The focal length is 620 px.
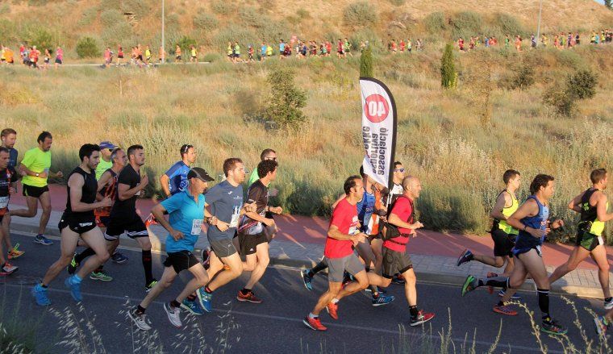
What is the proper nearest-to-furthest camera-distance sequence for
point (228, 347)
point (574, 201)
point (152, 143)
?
point (228, 347), point (574, 201), point (152, 143)

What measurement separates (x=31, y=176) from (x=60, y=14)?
61.3 meters

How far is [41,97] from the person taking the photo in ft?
94.1

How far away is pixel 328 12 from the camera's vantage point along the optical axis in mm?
68562

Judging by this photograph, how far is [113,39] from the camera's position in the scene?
2319 inches

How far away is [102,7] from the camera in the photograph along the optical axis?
215ft

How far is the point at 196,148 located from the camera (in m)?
17.2

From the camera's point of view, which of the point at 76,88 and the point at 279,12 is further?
the point at 279,12

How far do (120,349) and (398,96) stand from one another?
77.1 feet

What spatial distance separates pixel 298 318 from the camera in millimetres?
7117

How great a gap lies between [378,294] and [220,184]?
91.9 inches

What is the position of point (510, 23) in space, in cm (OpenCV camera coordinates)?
(2179, -1633, 6619)

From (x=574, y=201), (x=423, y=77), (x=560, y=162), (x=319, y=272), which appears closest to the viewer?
(x=574, y=201)

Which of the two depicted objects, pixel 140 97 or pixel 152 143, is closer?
pixel 152 143

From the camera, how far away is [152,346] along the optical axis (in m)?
6.01

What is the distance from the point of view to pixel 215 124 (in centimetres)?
2202

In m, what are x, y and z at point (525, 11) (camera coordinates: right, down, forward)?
(25.72, -19.42, 72.94)

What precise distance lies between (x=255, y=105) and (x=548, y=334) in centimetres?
2064

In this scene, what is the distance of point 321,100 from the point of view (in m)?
27.2

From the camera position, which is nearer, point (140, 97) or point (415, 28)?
point (140, 97)

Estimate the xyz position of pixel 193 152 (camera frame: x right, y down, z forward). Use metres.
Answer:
(-1.63, -0.35, 8.94)

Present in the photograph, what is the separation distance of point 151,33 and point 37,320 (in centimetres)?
5886

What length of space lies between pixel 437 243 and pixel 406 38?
5344 cm
